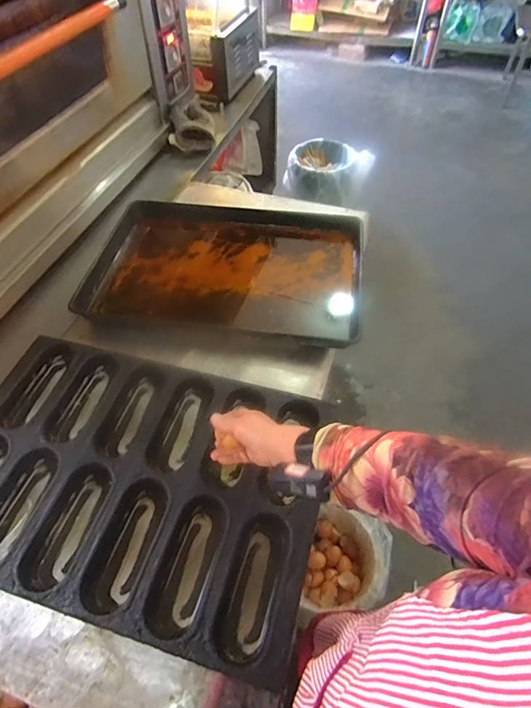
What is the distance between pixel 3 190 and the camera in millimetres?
873

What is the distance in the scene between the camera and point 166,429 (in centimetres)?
73.1

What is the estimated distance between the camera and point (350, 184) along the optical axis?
2.021m

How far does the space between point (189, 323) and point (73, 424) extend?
0.306 m

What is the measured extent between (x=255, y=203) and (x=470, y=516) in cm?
101.2

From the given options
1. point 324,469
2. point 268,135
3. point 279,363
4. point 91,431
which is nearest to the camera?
point 324,469

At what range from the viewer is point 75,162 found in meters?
1.057

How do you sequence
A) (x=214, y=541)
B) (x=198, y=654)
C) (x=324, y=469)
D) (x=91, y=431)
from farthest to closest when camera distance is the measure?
(x=91, y=431), (x=214, y=541), (x=198, y=654), (x=324, y=469)

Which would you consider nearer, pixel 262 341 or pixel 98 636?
pixel 98 636

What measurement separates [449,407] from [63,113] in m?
1.530

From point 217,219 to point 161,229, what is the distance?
0.146 metres

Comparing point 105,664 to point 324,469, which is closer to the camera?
point 324,469

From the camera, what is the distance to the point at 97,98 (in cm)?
107.1

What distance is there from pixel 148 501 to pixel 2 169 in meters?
0.750

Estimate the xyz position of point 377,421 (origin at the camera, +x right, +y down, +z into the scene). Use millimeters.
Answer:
(414, 250, 1527)

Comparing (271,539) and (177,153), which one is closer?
(271,539)

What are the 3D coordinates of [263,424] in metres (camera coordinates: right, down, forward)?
(-0.002, 0.097, 0.561)

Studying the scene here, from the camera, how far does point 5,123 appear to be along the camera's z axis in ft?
2.756

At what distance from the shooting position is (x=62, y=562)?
1.998 ft

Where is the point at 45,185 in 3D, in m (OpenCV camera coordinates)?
(-0.533, -0.408, 0.998)

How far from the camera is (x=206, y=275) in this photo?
97.0cm

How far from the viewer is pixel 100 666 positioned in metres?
0.532

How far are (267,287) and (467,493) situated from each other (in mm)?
687
